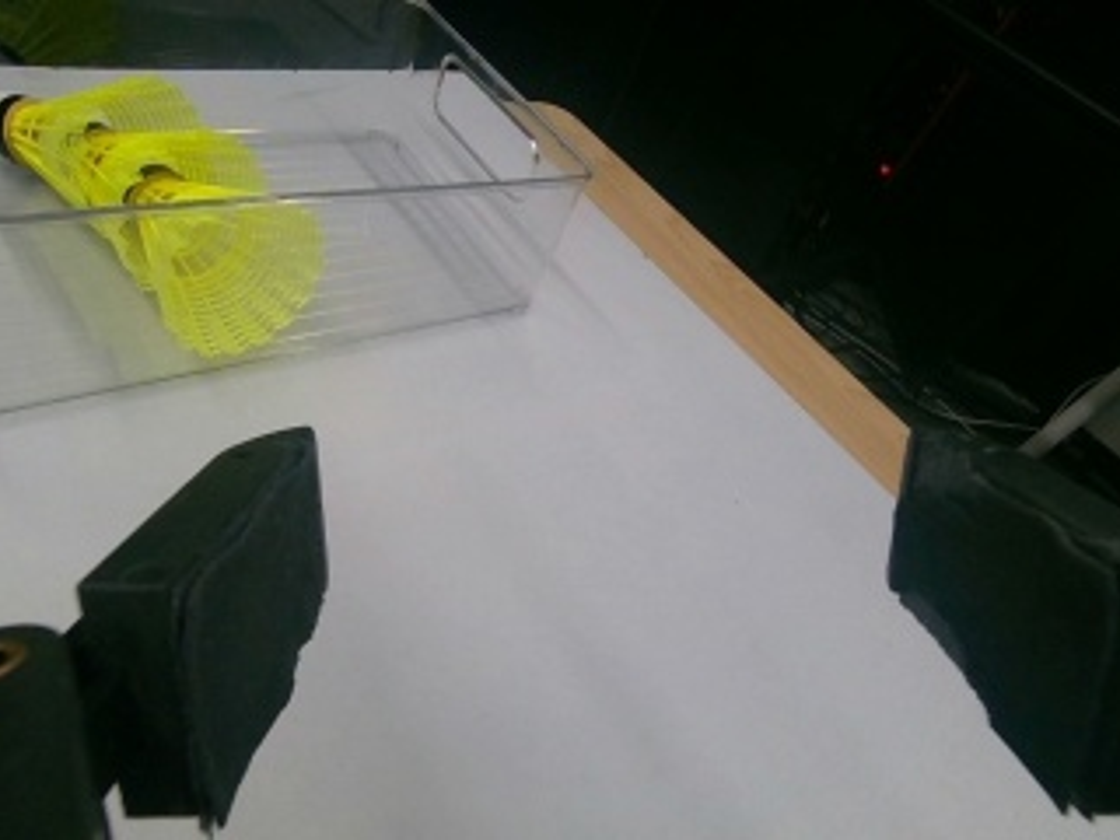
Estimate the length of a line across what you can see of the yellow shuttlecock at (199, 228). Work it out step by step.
Physical size ≈ 11.9 cm
Edge pixels: (73, 95), (290, 324)
Size in pixels = √((290 - 73)² + (324 - 95)²) = 315 px
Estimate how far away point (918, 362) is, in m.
1.749
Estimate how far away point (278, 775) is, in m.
0.202
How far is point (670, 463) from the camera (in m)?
0.338
